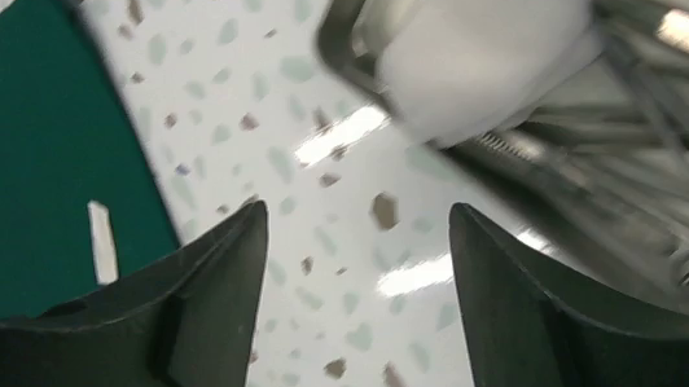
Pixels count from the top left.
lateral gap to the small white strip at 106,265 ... left 202 mm
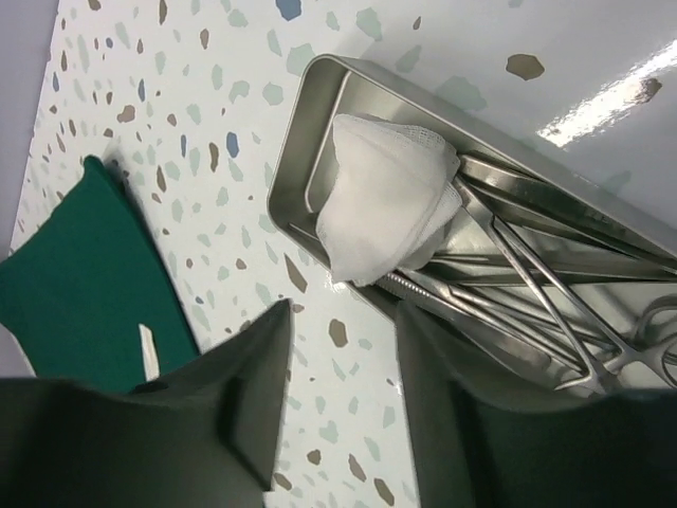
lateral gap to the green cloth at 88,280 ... left 287 mm
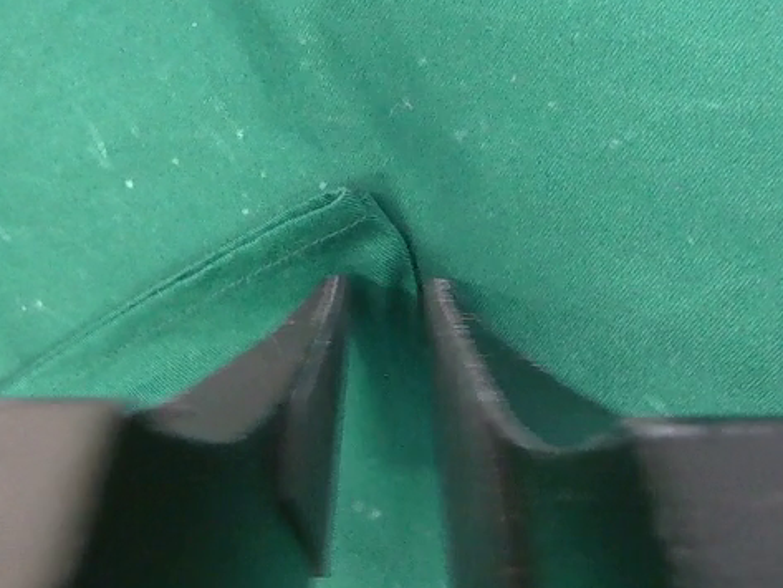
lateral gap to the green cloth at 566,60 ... right 39 mm
